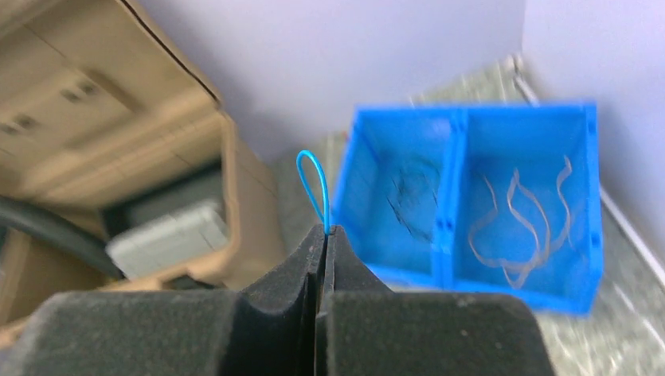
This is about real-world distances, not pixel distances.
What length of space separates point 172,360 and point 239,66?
21.74 inches

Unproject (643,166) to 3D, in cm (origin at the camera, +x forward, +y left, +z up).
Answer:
(39.6, -36.8, 2.6)

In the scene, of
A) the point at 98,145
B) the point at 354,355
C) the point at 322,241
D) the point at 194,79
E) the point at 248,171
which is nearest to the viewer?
the point at 354,355

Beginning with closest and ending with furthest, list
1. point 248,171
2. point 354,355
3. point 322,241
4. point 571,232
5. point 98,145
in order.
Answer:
point 354,355 → point 322,241 → point 571,232 → point 248,171 → point 98,145

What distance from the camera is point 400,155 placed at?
0.583m

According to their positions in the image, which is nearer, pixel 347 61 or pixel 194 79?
pixel 194 79

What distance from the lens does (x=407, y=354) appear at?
0.029m

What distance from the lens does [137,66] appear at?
1.613 feet

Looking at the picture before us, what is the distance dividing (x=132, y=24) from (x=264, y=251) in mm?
346

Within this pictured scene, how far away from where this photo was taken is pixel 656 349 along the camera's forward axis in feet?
1.208

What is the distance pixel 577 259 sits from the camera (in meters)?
0.375

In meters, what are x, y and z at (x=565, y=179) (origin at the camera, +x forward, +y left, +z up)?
(0.452, -0.313, 0.012)

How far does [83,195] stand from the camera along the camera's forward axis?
60.9cm

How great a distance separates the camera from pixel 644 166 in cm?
39.2

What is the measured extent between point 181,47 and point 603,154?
1.983 ft

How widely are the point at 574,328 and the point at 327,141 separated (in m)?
0.477

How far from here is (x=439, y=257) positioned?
15.65 inches

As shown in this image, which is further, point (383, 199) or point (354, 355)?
point (383, 199)

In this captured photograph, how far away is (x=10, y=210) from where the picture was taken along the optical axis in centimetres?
57.1

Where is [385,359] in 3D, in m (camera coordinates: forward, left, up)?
(0.029, -0.005, -0.015)

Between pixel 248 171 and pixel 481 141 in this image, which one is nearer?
pixel 481 141

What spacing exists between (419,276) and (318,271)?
0.379 meters

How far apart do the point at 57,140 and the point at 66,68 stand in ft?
0.482
